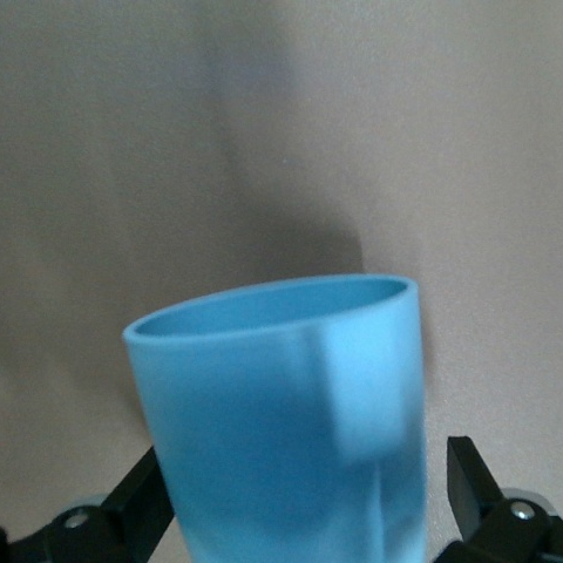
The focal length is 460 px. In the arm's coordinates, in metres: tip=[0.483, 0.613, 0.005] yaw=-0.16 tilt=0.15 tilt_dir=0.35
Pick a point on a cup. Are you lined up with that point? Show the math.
Cup: pixel (284, 398)
Spot straight below the gripper: (315, 448)
Error right in the picture ≈ -0.012 m
Error up in the picture ≈ 0.036 m
Picture right, in the arm's axes = (cos(yaw), sin(yaw)) = (cos(-0.16), sin(-0.16)) = (0.987, -0.159)
Picture up, in the arm's axes = (-sin(yaw), cos(yaw)) = (0.159, 0.987)
Move = error right · picture right + error up · picture up = -0.012 · (0.987, -0.159) + 0.036 · (0.159, 0.987) = (-0.006, 0.037) m
New position = tip + move = (0.483, 0.613) + (-0.006, 0.037) = (0.477, 0.650) m
Distance to move = √((-0.006)² + 0.037²) = 0.037 m
Lined up (within 0.02 m)? 0.037 ≥ 0.02, so no
